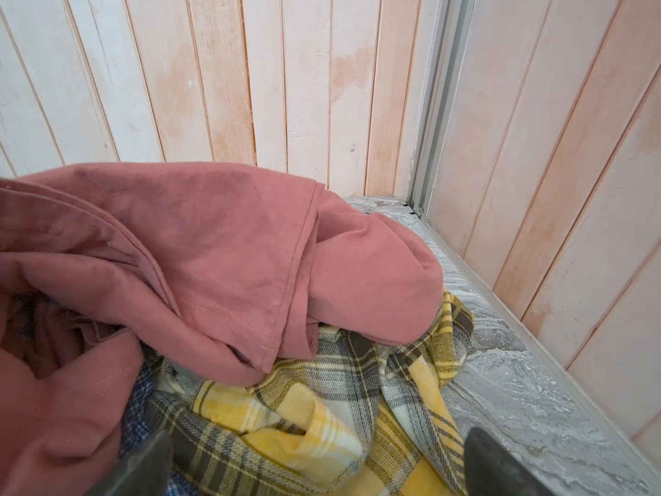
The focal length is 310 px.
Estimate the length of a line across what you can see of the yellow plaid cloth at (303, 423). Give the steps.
True span ≈ 18.7 cm
Edges: (164, 427), (453, 420)
Span in the image = √((453 - 164)² + (427 - 420)²) = 289 px
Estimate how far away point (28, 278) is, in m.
0.145
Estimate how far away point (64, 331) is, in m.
0.181
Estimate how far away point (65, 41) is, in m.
0.373
